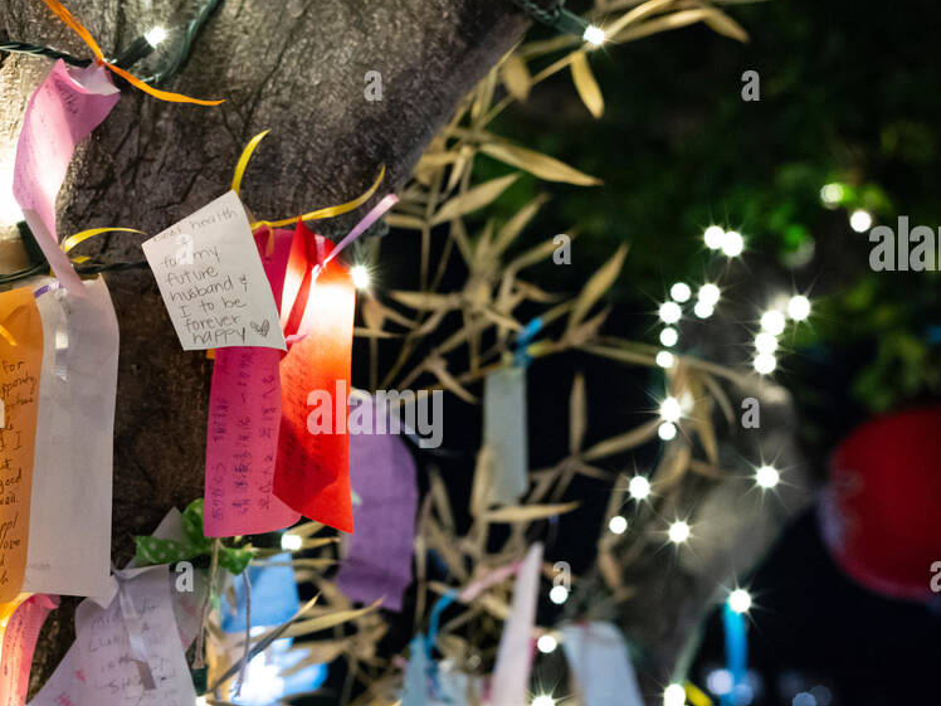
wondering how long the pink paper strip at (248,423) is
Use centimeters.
13.6

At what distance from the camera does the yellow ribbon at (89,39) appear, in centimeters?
82.3

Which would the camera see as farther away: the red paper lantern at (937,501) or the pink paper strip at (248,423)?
red paper lantern

